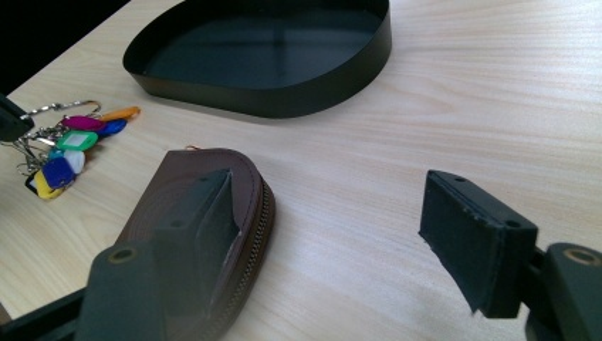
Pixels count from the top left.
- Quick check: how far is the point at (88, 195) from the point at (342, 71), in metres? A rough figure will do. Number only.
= 0.23
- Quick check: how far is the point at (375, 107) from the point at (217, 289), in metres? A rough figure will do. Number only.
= 0.15
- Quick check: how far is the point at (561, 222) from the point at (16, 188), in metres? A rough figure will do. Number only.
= 0.43
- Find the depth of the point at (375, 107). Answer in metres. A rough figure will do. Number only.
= 0.22
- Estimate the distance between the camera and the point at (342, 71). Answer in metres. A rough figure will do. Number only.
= 0.21
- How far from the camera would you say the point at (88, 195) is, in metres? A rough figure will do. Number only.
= 0.26
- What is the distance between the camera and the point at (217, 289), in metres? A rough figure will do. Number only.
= 0.14
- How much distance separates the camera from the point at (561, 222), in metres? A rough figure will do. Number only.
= 0.14
